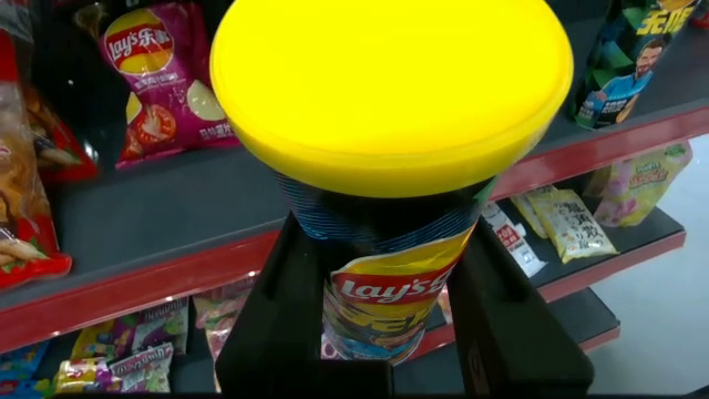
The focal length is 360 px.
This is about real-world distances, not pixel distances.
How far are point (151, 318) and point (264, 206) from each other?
1.836 feet

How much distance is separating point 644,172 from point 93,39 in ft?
3.317

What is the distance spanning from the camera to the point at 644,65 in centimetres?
39.3

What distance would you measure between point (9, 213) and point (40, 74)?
24.4 centimetres

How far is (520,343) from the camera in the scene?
6.6 centimetres

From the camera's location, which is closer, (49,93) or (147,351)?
(49,93)

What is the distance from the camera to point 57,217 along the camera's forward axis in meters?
0.383

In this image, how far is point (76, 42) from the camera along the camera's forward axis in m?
0.454

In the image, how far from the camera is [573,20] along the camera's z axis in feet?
2.186

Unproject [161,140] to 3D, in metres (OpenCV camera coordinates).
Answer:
(-0.229, -0.076, 0.421)

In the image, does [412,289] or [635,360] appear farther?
[635,360]

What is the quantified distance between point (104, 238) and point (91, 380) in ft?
1.573

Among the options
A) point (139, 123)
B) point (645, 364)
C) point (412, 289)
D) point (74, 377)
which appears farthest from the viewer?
point (645, 364)

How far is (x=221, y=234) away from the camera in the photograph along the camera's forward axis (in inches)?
13.59

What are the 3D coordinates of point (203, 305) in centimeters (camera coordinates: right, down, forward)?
(-31.7, 20.9, 74.5)

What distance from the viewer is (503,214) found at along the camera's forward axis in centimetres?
82.7

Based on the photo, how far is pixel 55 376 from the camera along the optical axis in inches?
26.11

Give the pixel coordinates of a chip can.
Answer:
(388, 122)
